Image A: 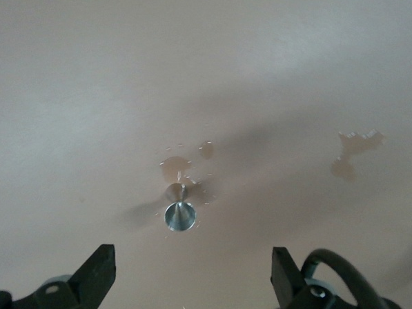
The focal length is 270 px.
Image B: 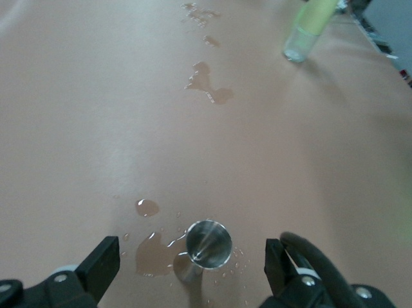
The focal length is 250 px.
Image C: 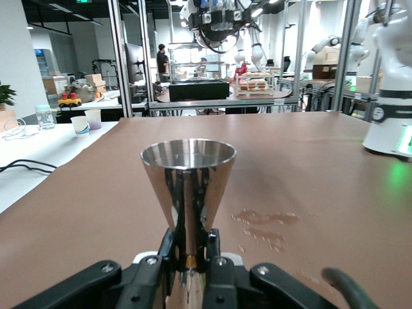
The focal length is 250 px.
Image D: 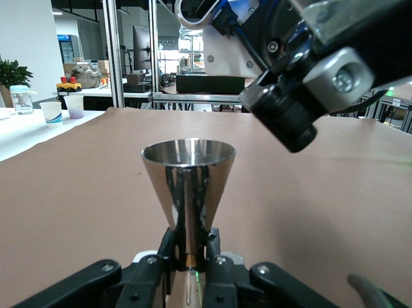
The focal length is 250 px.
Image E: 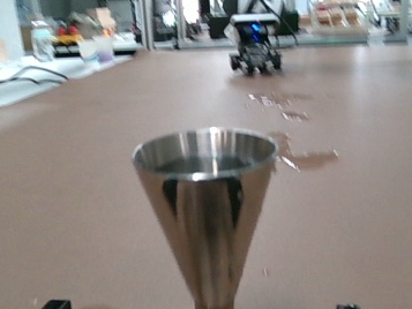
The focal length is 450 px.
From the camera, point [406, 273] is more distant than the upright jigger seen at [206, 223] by 5.2 inches.
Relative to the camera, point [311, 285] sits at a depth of 10.5 inches.
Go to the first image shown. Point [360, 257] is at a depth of 24.1 inches.
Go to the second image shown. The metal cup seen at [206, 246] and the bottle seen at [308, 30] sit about 24.6 inches from each other.
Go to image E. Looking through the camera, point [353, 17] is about 98.9 inches away.
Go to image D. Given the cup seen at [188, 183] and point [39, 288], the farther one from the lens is point [39, 288].
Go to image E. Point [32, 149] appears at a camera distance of 22.9 inches.
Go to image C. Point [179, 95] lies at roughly 77.0 inches from the camera.
